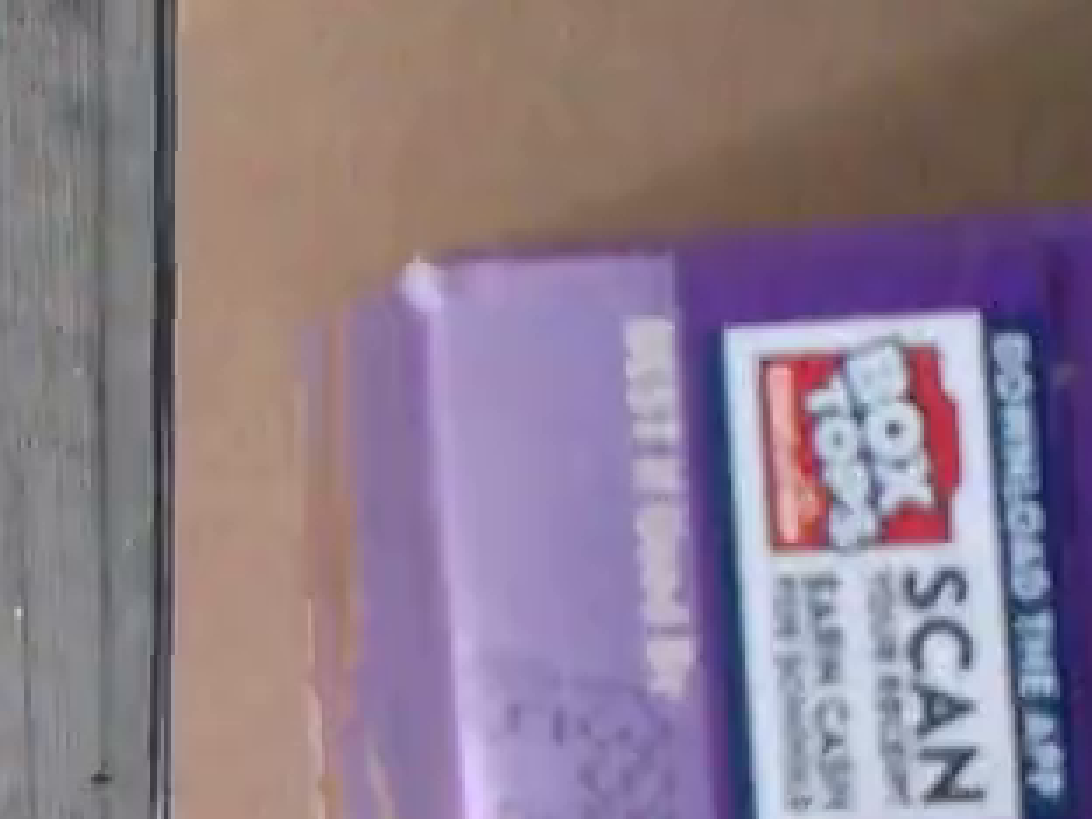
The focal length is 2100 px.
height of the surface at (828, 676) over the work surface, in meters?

0.205 meters

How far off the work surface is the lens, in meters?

0.304 meters

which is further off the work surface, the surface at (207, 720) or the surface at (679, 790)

The surface at (679, 790)

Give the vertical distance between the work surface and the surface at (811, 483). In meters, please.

0.204 meters

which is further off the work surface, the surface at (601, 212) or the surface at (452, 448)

The surface at (452, 448)

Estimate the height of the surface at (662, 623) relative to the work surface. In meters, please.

0.204 meters

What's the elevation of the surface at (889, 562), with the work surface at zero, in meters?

0.205 meters

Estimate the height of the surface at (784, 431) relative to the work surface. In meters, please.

0.204 meters

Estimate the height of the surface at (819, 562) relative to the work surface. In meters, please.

0.204 meters

